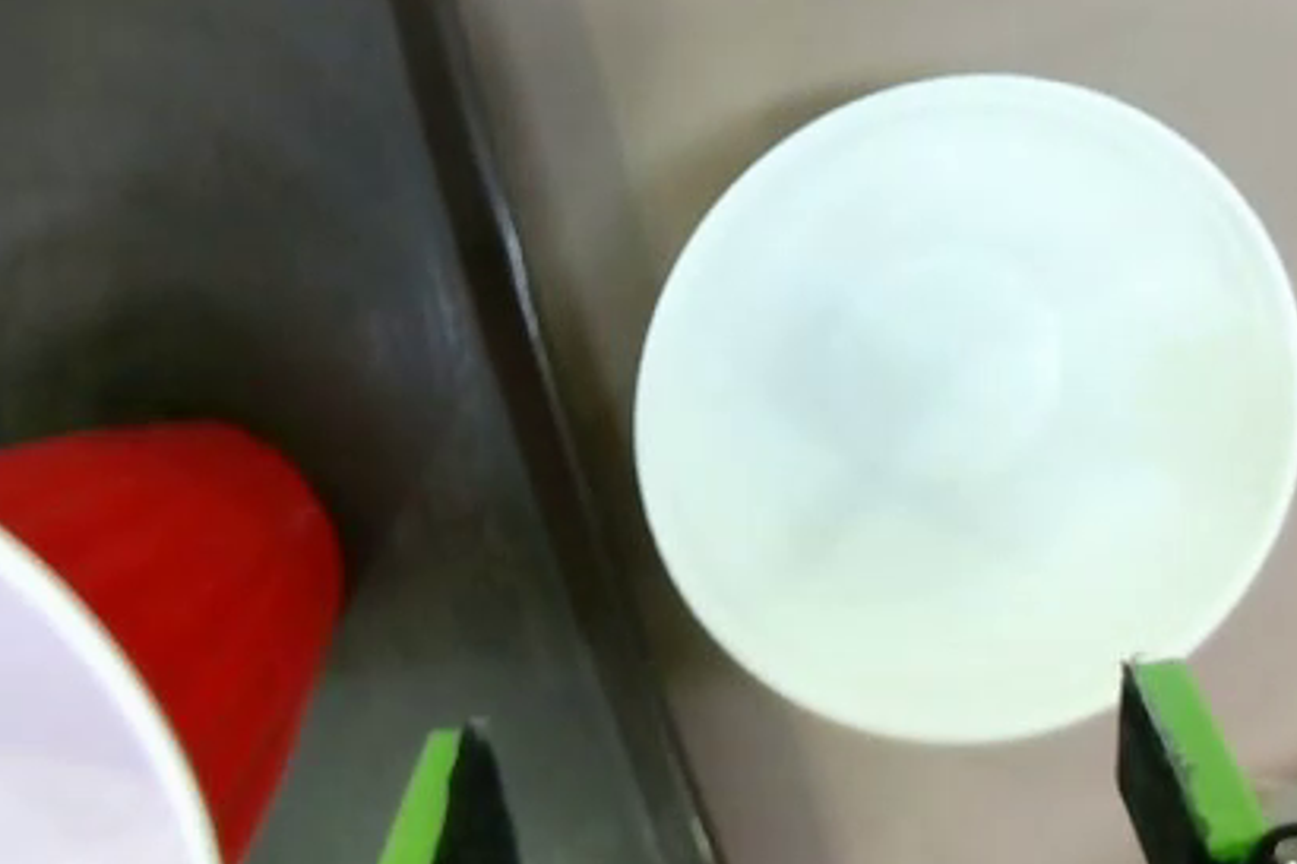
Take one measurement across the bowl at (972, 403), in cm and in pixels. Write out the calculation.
True size ≈ 13.2 cm
Edge pixels: (971, 77), (971, 745)
Size in pixels = 745 - 77 = 668 px
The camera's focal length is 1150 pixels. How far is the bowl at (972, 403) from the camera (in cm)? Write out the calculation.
Distance = focal length · true size / size in pixels = 1150 · 13.2 / 668 = 22.7 cm
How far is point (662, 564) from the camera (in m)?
0.23
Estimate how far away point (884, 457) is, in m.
0.22
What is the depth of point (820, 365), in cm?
21.8
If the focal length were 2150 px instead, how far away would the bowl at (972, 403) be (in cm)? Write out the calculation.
Distance = focal length · true size / size in pixels = 2150 · 13.2 / 668 = 42.5 cm
